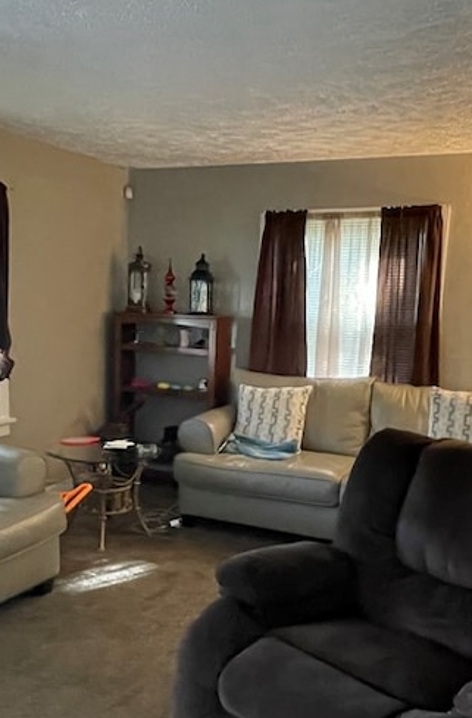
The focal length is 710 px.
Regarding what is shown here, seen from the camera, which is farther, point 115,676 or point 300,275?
point 300,275

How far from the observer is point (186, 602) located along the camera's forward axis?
328 centimetres

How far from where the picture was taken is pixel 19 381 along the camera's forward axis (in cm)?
464

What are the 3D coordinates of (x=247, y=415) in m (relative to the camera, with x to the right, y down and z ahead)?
(0.08, 0.38, 4.63)

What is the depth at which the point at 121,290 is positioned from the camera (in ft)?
18.3

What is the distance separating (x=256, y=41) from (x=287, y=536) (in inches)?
106

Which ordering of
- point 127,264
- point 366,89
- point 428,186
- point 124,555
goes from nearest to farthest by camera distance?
point 366,89 → point 124,555 → point 428,186 → point 127,264

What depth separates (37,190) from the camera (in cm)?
471

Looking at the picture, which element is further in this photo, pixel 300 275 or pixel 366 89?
pixel 300 275

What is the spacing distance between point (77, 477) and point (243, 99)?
284cm

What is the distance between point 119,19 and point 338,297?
2.72 metres

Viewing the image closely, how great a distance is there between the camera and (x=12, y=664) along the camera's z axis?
106 inches

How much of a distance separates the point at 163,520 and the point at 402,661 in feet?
9.14

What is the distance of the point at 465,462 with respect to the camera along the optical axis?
2205 millimetres

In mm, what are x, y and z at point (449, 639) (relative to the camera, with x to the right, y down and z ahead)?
(635, 835, 2022)

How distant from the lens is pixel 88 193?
5181 mm

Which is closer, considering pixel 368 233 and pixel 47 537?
pixel 47 537

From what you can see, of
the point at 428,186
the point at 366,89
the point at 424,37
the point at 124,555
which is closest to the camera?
the point at 424,37

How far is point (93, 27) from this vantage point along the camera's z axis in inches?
104

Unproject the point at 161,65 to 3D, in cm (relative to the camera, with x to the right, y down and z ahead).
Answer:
(-30, -118, 304)

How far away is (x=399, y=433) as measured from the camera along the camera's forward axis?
2461 mm

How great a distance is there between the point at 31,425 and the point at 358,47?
3.15 m

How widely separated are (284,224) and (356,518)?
307cm
